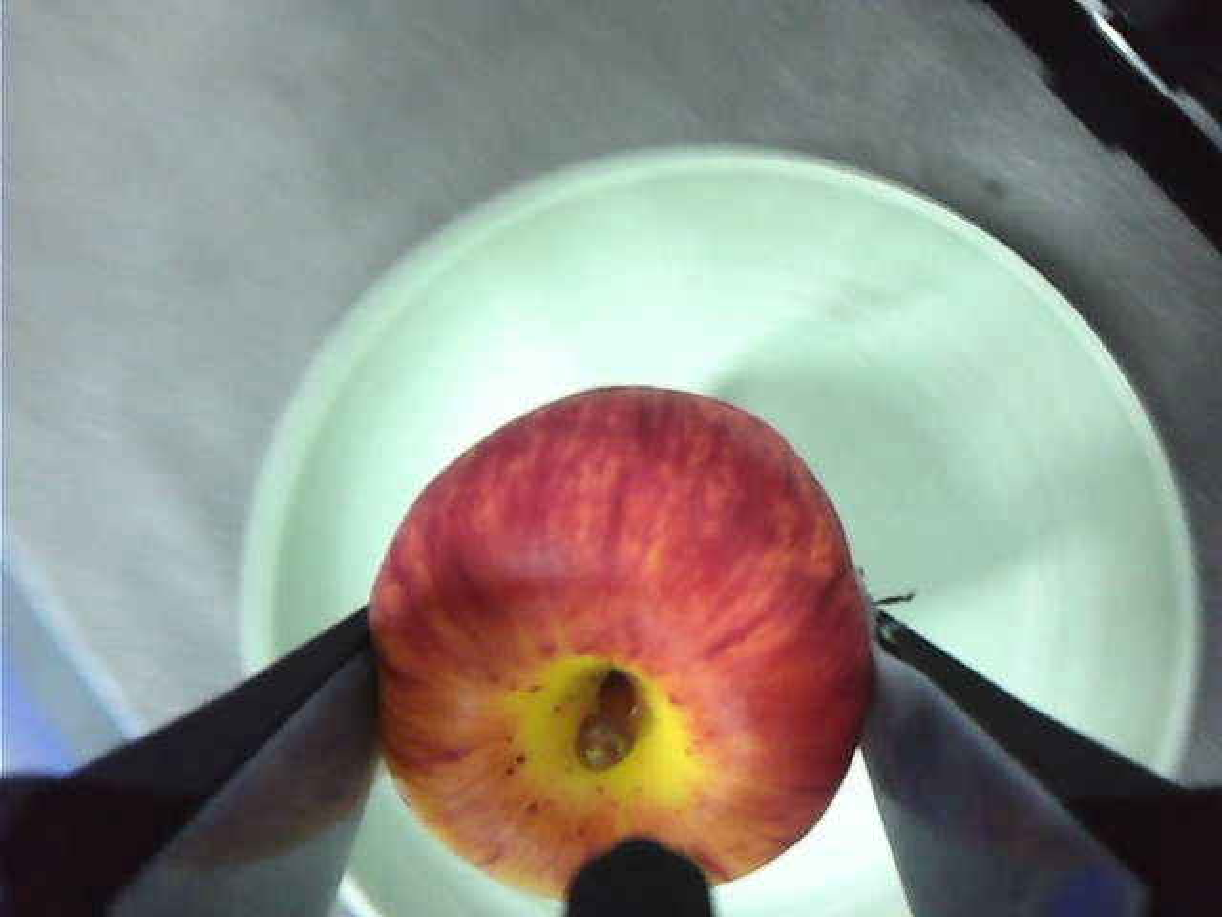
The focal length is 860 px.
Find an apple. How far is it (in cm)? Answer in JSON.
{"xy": [621, 621], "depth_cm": 9.7}
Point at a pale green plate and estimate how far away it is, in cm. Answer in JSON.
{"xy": [982, 447], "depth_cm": 19.0}
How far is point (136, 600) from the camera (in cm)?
23.1
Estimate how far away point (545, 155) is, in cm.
21.4
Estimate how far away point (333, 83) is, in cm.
22.4
